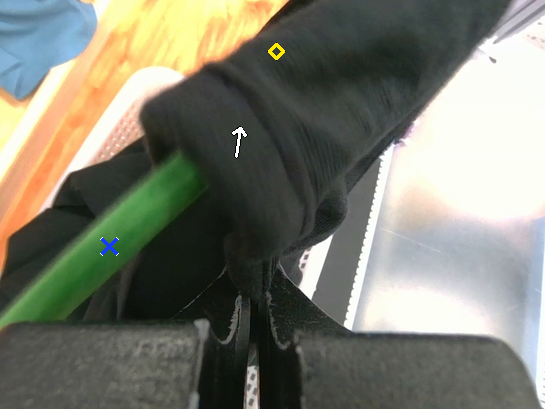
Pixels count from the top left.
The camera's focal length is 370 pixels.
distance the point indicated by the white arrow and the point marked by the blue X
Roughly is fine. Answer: 0.04 meters
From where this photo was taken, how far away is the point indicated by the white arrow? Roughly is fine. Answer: 0.08 meters
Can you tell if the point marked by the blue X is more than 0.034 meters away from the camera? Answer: Yep
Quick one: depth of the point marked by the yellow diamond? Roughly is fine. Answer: 0.09 meters
